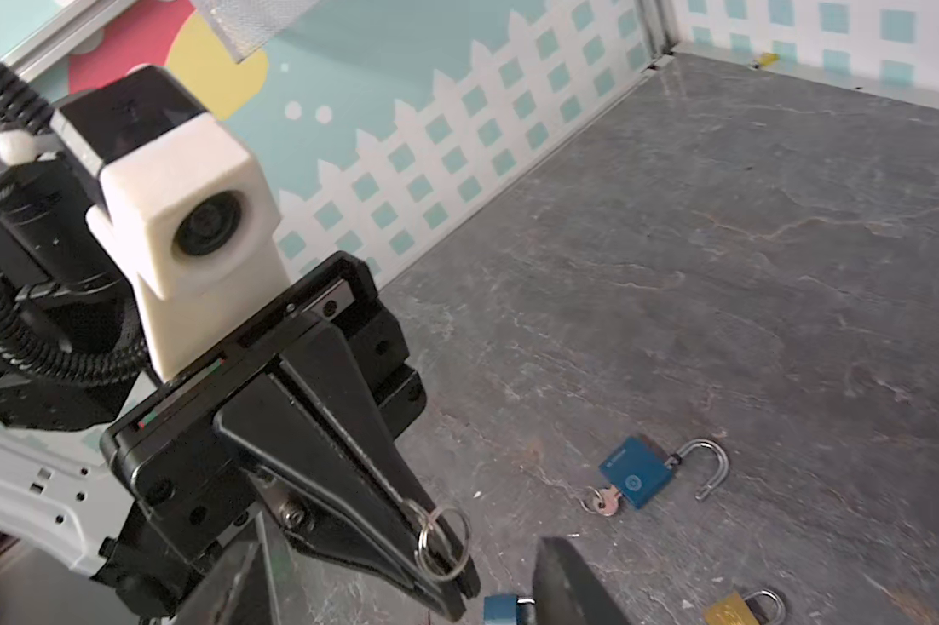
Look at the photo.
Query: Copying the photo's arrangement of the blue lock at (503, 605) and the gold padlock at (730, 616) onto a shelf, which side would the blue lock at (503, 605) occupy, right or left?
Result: left
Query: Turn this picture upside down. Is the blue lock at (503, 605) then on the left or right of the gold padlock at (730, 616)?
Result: right
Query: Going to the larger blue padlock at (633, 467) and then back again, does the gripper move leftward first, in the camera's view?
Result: no
